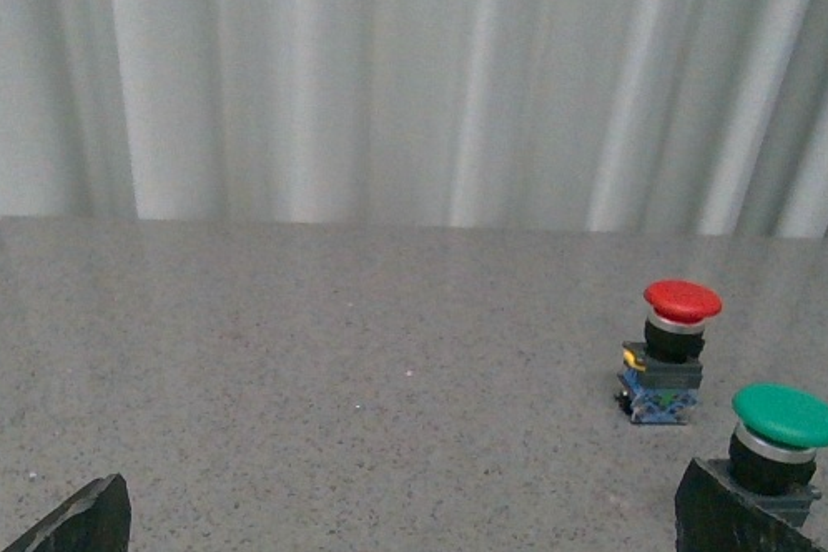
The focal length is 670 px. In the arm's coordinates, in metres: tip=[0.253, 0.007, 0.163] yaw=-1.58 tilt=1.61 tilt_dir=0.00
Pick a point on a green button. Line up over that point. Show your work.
Green button: pixel (787, 419)
Spot straight below the gripper: below the picture
Gap right in the picture ≈ 0.172 m
Gap up in the picture ≈ 0.137 m
Picture right, in the arm's axes = (cos(yaw), sin(yaw)) = (cos(-1.58), sin(-1.58)) = (-0.009, -1.000)
Picture up, in the arm's axes = (-sin(yaw), cos(yaw)) = (1.000, -0.009)
Move = gap right * picture right + gap up * picture up = 0.172 * (-0.009, -1.000) + 0.137 * (1.000, -0.009) = (0.135, -0.173) m
Target = tip + move = (0.253, 0.007) + (0.135, -0.173) = (0.388, -0.166) m
Distance to move = sqrt(0.135^2 + (-0.173)^2) = 0.219 m
Lined up before moving (within 0.02 m)? 0.219 >= 0.02, so no
